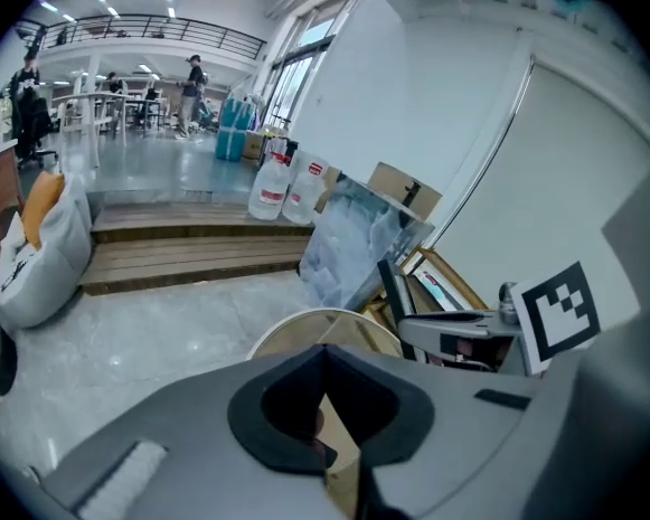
How far away from the viewer does the table at (295, 333) sit? Reply in plain English.
0.46 m or so.
I need the depth offset of pixel (283, 245) relative to pixel (223, 287), please. Reply in plain English.
The gap is 0.44 m.
Does pixel (239, 168) or pixel (279, 282) sit farther from the camera? Reply in plain English.
Farther: pixel (239, 168)
Range to pixel (320, 169)? Reply in plain English.
Estimated at 1.37 m.
Need the closer of pixel (239, 313) and pixel (229, 140) to the camera. Reply in plain English.
It looks like pixel (239, 313) is nearer.
